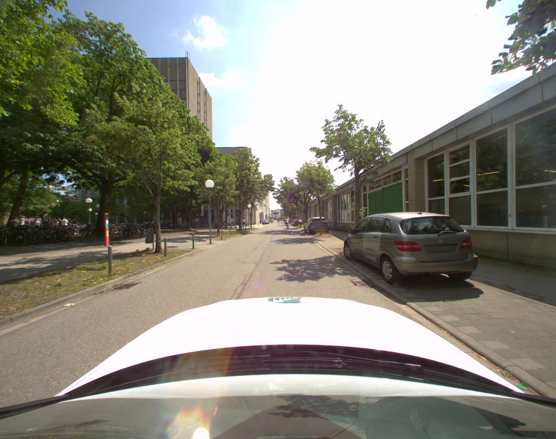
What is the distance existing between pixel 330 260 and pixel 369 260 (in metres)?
1.77

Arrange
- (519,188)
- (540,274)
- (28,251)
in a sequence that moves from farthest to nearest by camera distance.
(28,251) → (519,188) → (540,274)

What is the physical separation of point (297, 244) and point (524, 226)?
8871 millimetres

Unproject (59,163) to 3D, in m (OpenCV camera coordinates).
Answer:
(-15.22, -3.70, 14.24)

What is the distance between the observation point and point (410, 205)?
32.9 ft

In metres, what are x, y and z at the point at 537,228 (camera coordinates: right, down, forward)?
(6.75, 0.27, 5.51)

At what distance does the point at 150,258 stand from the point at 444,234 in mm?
11408

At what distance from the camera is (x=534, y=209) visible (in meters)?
6.41

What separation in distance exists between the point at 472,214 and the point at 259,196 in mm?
30273

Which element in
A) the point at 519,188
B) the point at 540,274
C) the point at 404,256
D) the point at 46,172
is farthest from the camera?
the point at 46,172

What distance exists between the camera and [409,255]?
14.2 feet

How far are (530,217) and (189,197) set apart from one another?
1107 inches

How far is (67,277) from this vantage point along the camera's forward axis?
17.9 feet

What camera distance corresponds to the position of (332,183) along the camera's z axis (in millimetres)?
17424

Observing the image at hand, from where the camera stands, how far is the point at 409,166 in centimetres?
1013

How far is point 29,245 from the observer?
39.5 ft

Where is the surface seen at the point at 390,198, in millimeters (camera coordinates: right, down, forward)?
(6691, -1224, 12851)

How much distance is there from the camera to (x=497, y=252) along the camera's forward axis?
20.9 ft

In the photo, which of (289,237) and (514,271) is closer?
(514,271)

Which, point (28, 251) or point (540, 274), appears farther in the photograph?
point (28, 251)

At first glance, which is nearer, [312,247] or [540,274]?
[540,274]

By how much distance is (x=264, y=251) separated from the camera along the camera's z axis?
989 centimetres

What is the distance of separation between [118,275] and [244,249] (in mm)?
5745
